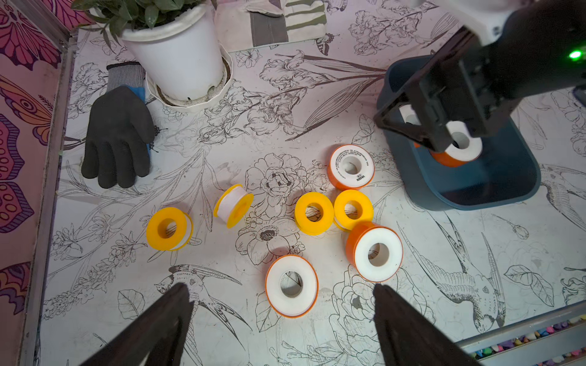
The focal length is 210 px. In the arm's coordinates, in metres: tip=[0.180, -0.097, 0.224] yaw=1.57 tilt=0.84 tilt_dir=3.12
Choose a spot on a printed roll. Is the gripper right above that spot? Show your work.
Printed roll: pixel (351, 168)
Going straight down, the gripper lands at: (281, 276)
Gap right in the image ≈ 0.118 m
Gap up in the image ≈ 0.155 m
Image right, in the arm's axes = (cos(yaw), sin(yaw)) = (cos(1.57), sin(1.57)) = (0.001, 1.000)
Image up, in the arm's axes = (-sin(yaw), cos(yaw)) = (-1.000, 0.001)
Move = gap right * image right + gap up * image up = 0.118 * (0.001, 1.000) + 0.155 * (-1.000, 0.001) = (-0.155, 0.118) m
New position = tip + move = (0.180, -0.097) + (-0.155, 0.118) = (0.025, 0.021) m
Length of the move = sqrt((-0.155)^2 + 0.118^2) = 0.195 m
Lined up (within 0.02 m)? 0.195 >= 0.02, so no
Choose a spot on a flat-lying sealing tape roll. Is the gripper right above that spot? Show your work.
Flat-lying sealing tape roll: pixel (169, 215)
Going straight down, the gripper lands at: (281, 276)
Gap right in the image ≈ -0.164 m
Gap up in the image ≈ 0.078 m
Image right, in the arm's axes = (cos(yaw), sin(yaw)) = (cos(1.57), sin(1.57)) = (0.001, 1.000)
Image up, in the arm's axes = (-sin(yaw), cos(yaw)) = (-1.000, 0.001)
Move = gap right * image right + gap up * image up = -0.164 * (0.001, 1.000) + 0.078 * (-1.000, 0.001) = (-0.078, -0.164) m
New position = tip + move = (0.180, -0.097) + (-0.078, -0.164) = (0.102, -0.261) m
Length of the move = sqrt((-0.078)^2 + (-0.164)^2) = 0.182 m
Lined up (within 0.02 m)? 0.182 >= 0.02, so no
